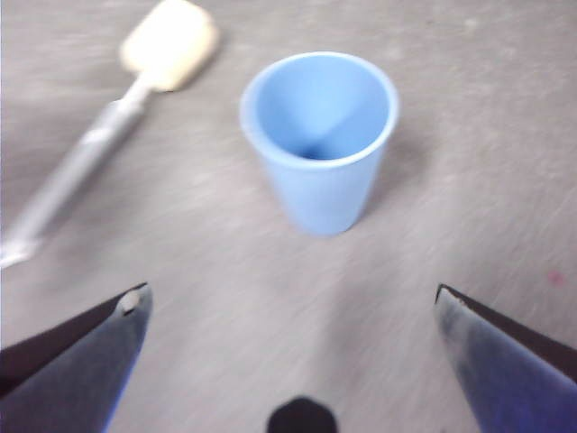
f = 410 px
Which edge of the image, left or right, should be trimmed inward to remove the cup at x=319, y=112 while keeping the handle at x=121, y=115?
Right
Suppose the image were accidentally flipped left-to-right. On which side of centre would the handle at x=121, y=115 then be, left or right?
Right
